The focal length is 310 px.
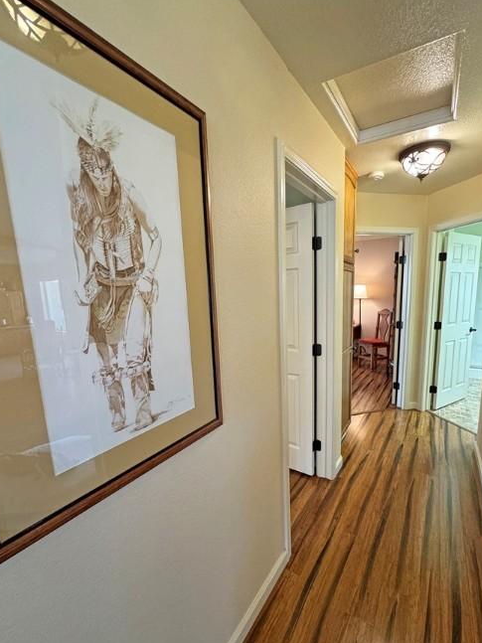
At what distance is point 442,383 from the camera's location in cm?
366

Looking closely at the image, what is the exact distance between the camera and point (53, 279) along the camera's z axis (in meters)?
0.62

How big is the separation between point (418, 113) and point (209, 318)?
6.90 feet

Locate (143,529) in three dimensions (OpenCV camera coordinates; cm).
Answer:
(-26, 57, 82)

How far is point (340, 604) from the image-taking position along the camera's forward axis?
1386 millimetres

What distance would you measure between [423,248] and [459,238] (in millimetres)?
463

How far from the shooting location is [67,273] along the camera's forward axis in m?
0.65

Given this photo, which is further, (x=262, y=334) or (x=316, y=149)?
(x=316, y=149)

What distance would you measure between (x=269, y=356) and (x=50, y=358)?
0.98 m

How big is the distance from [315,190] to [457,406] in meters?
3.43

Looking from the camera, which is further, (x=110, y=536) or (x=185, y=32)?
(x=185, y=32)

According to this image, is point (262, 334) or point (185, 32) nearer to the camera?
point (185, 32)

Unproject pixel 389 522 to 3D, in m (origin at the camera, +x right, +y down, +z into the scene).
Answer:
(0.98, 1.33, 1.91)

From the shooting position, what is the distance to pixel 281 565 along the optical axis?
157 centimetres

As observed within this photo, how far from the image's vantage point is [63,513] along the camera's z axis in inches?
24.8

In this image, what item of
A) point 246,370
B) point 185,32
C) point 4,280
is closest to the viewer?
point 4,280

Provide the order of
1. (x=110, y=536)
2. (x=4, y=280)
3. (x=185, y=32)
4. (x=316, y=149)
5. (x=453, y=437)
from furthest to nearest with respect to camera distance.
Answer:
(x=453, y=437), (x=316, y=149), (x=185, y=32), (x=110, y=536), (x=4, y=280)

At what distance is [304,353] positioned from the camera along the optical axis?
7.86 ft

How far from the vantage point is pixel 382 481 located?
2350mm

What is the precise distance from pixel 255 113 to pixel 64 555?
154cm

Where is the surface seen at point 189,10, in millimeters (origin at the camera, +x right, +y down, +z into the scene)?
(-146, -896, 991)

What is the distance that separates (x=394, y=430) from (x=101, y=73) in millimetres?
3574

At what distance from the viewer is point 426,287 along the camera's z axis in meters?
3.52
